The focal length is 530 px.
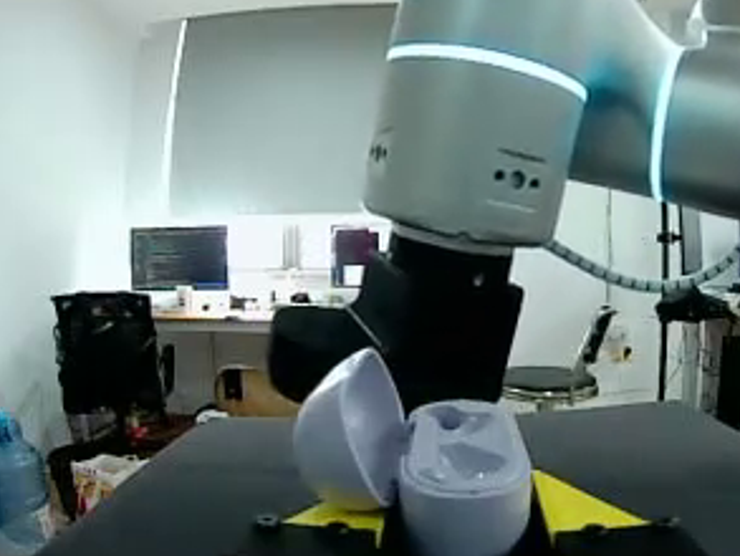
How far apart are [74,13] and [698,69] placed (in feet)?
9.957

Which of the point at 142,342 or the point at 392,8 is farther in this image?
the point at 392,8

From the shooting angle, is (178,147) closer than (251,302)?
No

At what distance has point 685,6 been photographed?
7.855 ft

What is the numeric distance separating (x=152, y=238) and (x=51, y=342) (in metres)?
0.795

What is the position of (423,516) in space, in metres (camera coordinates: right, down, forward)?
(0.009, 0.045, 0.093)

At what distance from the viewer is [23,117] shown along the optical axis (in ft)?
6.721

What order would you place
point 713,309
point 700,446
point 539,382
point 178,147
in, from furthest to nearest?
1. point 178,147
2. point 713,309
3. point 539,382
4. point 700,446

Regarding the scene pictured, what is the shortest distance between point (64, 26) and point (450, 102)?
9.524 feet

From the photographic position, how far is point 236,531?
384mm

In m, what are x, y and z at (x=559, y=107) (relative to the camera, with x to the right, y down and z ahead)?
(0.077, -0.071, 0.202)

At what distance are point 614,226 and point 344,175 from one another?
5.097ft

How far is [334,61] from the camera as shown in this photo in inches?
114.76

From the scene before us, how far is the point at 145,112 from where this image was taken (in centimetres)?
301.4

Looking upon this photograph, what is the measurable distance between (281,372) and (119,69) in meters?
3.269

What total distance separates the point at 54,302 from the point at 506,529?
215.2 centimetres

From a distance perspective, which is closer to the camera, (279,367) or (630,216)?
(279,367)

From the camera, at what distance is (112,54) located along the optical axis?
8.943 ft

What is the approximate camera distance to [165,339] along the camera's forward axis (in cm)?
272.5

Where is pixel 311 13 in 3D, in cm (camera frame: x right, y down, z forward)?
(-40.2, -157.7, 292.7)

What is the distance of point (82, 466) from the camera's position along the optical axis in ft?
5.084

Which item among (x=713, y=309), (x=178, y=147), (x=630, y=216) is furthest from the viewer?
(x=178, y=147)

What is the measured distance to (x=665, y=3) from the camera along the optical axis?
95.40 inches
